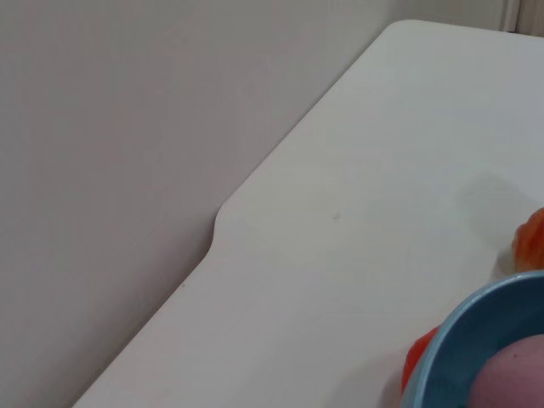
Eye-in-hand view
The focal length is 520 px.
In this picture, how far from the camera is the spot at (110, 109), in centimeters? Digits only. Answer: 32.9
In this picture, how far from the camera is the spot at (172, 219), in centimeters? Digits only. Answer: 41.6
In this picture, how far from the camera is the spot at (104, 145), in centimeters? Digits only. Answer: 33.4
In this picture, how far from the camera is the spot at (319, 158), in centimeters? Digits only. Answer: 49.6
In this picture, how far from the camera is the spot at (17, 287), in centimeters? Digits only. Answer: 31.4
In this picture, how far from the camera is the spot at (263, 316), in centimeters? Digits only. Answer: 37.9
